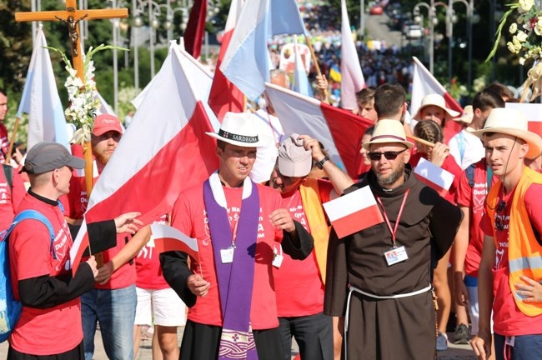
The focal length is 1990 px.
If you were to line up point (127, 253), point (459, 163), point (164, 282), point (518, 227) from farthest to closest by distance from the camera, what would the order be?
1. point (459, 163)
2. point (164, 282)
3. point (127, 253)
4. point (518, 227)

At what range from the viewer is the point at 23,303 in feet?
36.1

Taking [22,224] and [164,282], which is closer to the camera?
[22,224]

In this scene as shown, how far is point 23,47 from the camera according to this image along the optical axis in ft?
174

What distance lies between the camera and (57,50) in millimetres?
13516

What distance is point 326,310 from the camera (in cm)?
1193

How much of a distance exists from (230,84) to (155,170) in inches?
209

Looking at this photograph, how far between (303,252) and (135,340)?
17.3 ft

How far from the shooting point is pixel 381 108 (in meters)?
14.9

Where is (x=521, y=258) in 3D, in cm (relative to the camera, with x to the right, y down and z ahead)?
(139, 44, 1109)

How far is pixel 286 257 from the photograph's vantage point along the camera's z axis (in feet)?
44.3

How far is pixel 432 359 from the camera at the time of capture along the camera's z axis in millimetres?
11631

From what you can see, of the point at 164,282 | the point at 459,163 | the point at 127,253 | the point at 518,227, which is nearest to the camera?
the point at 518,227

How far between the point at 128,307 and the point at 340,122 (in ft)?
7.15

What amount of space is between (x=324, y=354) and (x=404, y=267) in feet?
7.15

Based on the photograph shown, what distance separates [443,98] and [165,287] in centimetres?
611

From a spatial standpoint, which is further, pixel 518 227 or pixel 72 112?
pixel 72 112

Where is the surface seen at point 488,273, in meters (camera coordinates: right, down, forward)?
(1.28, 0.55, 11.72)

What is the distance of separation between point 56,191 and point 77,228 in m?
1.14

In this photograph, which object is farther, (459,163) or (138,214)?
(459,163)

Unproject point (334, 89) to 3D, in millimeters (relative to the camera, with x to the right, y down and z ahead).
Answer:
(1921, -2724, 59980)

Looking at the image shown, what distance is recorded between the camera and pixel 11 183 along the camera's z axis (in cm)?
1513

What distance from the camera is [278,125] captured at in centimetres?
2019
